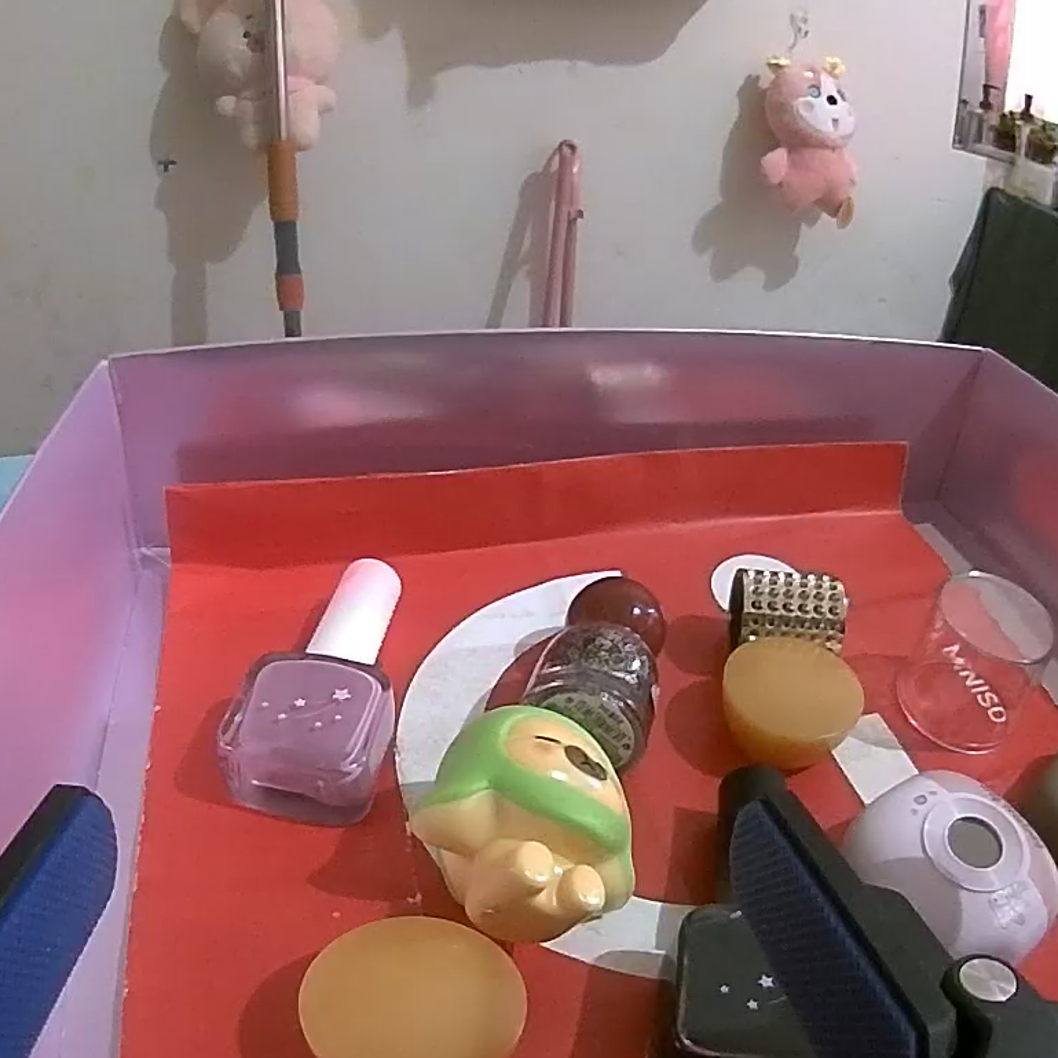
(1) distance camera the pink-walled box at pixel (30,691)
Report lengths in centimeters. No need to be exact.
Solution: 16 cm.
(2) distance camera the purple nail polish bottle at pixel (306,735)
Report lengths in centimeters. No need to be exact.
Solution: 18 cm.
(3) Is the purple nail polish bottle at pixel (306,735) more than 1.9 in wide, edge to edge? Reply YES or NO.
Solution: NO.
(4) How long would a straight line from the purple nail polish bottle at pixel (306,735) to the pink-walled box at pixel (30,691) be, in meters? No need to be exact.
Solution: 0.06 m.
